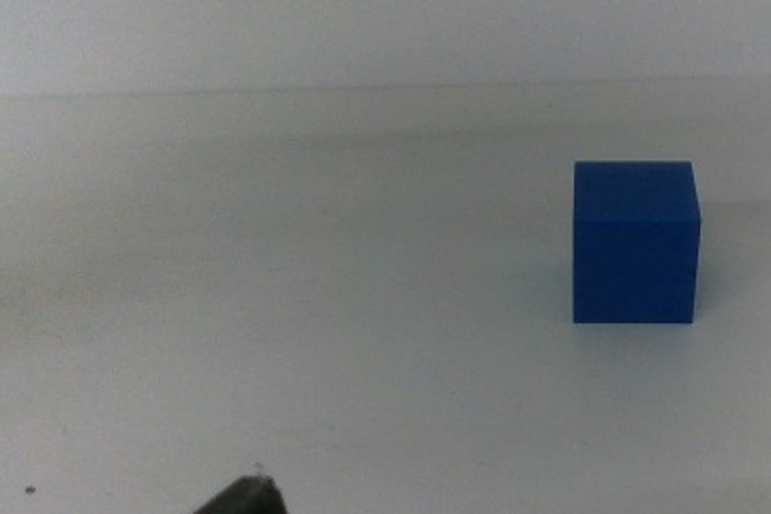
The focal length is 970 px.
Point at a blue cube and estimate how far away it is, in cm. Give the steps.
Pixel: (637, 215)
Edges: (637, 163), (637, 322)
Apparent span = 322 - 163 = 159 px
Actual span ≈ 6.5 cm
Distance from the camera = focal length · actual span / apparent span = 970 · 6.5 / 159 = 39.7 cm
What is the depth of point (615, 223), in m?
0.365
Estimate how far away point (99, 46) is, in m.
0.589
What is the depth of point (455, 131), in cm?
55.1
